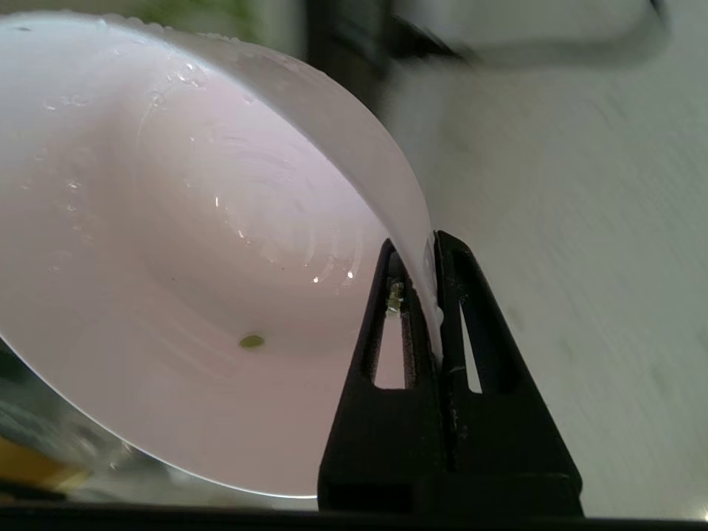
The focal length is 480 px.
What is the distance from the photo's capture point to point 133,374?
0.17 metres

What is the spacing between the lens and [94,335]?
171mm

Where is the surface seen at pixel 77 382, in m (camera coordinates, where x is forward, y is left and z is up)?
(0.166, 0.094, -0.040)

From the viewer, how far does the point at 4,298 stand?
0.515 ft

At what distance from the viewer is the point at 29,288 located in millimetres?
161

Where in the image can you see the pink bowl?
[128, 243]

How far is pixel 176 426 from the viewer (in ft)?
0.56

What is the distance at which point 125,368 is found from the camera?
174 mm

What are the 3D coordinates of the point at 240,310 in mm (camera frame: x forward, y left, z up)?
(186, 44, -17)

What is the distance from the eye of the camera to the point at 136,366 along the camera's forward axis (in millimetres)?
176

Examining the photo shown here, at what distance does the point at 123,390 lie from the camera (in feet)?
0.56
